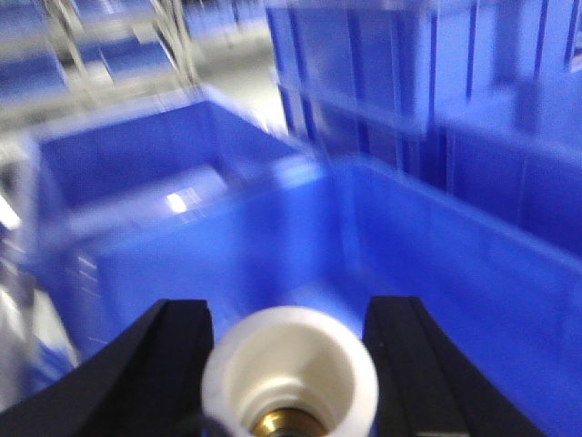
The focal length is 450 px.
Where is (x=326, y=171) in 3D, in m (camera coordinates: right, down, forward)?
(0.055, -0.032, 0.540)

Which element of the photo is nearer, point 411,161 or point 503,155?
point 503,155

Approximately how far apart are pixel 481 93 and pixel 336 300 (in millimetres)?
371

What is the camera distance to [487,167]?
53.3cm

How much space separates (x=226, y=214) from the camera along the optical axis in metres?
0.493

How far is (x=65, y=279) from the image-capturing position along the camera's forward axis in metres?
0.458

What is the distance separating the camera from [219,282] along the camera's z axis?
0.519 meters

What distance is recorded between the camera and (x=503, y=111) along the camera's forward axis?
670 millimetres

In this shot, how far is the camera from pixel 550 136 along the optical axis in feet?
2.244

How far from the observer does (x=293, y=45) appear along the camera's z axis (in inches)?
32.45

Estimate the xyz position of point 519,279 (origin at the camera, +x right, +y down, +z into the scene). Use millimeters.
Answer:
(191, 64, 360)

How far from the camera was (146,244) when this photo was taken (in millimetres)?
464

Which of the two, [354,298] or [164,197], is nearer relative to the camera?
[354,298]

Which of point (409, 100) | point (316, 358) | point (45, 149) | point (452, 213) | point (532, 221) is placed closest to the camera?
point (316, 358)

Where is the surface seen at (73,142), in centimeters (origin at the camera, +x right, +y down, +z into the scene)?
(-40.0, -10.8, 87.6)

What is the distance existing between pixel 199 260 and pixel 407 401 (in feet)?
1.440

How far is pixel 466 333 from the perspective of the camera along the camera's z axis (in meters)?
0.428

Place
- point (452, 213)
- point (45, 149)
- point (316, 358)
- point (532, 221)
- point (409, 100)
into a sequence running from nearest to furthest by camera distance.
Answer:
point (316, 358) < point (452, 213) < point (532, 221) < point (409, 100) < point (45, 149)

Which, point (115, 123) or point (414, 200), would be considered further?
point (115, 123)

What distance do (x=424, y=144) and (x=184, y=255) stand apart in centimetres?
35.7

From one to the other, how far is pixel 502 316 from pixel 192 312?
14.11 inches

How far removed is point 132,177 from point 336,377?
0.900 meters

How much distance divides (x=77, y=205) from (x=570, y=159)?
32.43 inches
